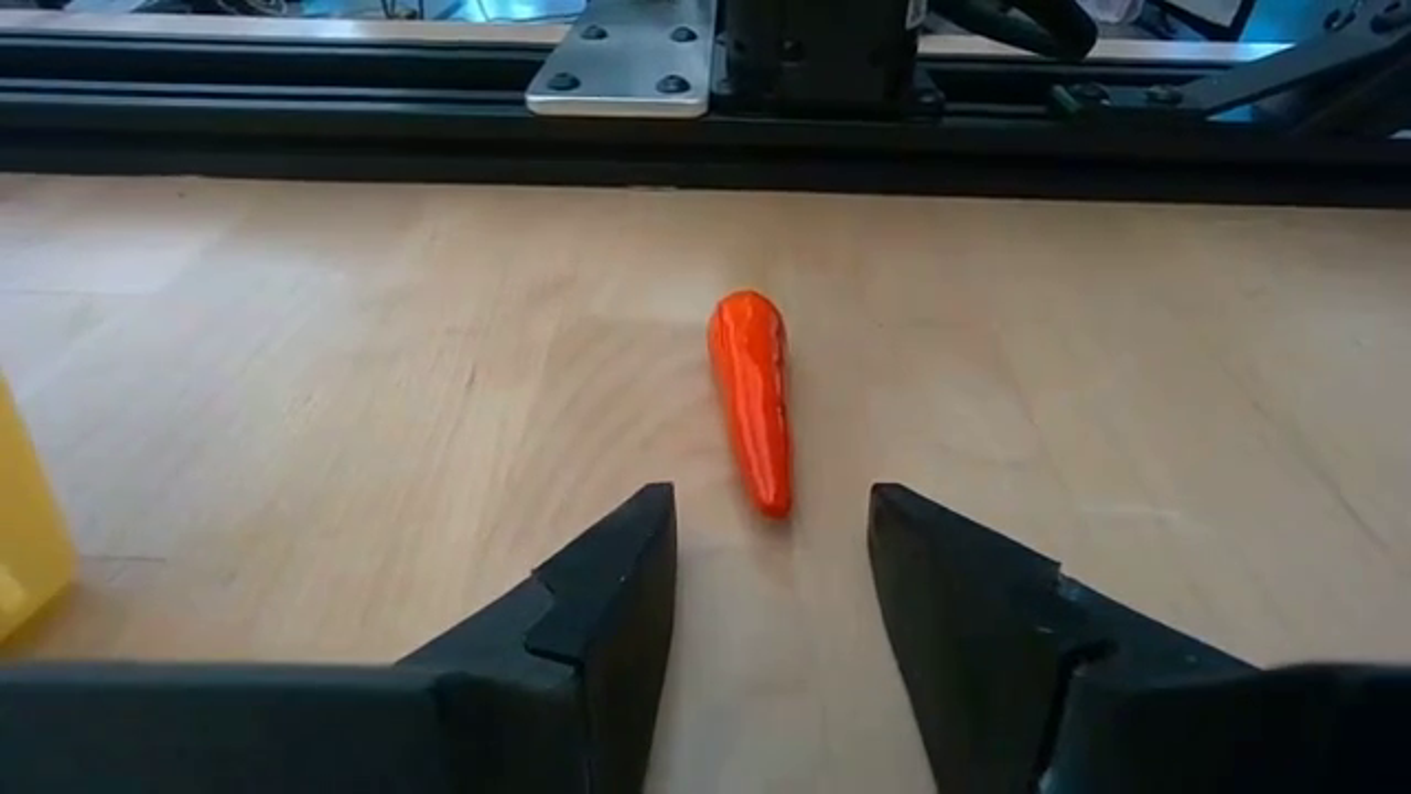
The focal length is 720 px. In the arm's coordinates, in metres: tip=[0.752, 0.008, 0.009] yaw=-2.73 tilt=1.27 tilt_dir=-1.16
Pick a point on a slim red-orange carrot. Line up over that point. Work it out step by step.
Slim red-orange carrot: at (752, 402)
Where the gripper would land: (773, 568)
Error right in the picture ~ -0.003 m
Error up in the picture ~ 0.023 m
Picture right, in the arm's axes = (cos(yaw), sin(yaw)) = (cos(-2.73), sin(-2.73)) = (-0.916, -0.400)
Picture up, in the arm's axes = (-sin(yaw), cos(yaw)) = (0.400, -0.916)
Move = error right * picture right + error up * picture up = -0.003 * (-0.916, -0.400) + 0.023 * (0.400, -0.916) = (0.012, -0.020) m
New position = tip + move = (0.752, 0.008) + (0.012, -0.020) = (0.764, -0.012) m
Distance to move = sqrt(0.012**2 + (-0.020)**2) = 0.023 m
Lined up to begin with (within 0.02 m)? 0.023 >= 0.02, so no
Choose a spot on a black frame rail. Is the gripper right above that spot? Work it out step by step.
Black frame rail: at (660, 151)
Where the gripper would land: (773, 568)
Error right in the picture ~ -0.025 m
Error up in the picture ~ 0.123 m
Picture right, in the arm's axes = (cos(yaw), sin(yaw)) = (cos(-2.73), sin(-2.73)) = (-0.916, -0.400)
Picture up, in the arm's axes = (-sin(yaw), cos(yaw)) = (0.400, -0.916)
Move = error right * picture right + error up * picture up = -0.025 * (-0.916, -0.400) + 0.123 * (0.400, -0.916) = (0.072, -0.103) m
New position = tip + move = (0.752, 0.008) + (0.072, -0.103) = (0.824, -0.095) m
Distance to move = sqrt(0.072**2 + (-0.103)**2) = 0.126 m
Lined up (within 0.02 m)? 0.126 >= 0.02, so no
